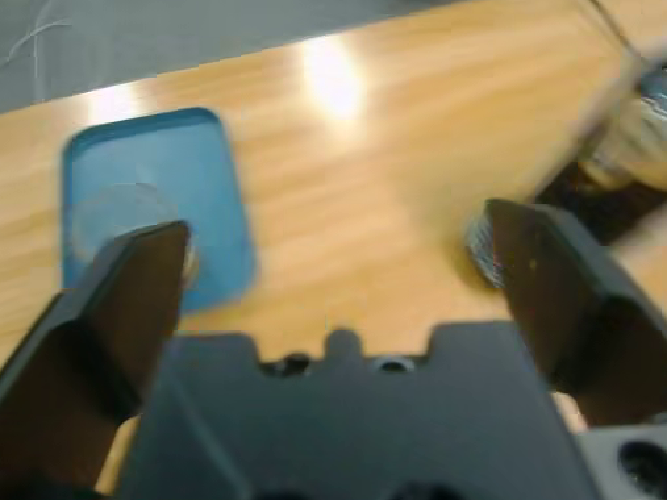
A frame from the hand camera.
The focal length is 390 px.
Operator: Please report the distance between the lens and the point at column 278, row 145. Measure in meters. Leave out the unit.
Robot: 0.430
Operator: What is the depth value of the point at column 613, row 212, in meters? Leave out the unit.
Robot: 0.295
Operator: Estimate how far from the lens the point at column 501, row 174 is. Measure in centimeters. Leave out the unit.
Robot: 41.9
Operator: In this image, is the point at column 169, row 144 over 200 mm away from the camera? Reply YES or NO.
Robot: YES
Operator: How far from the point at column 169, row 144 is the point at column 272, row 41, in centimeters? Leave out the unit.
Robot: 135.7
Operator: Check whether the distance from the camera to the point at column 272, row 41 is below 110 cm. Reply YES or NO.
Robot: NO
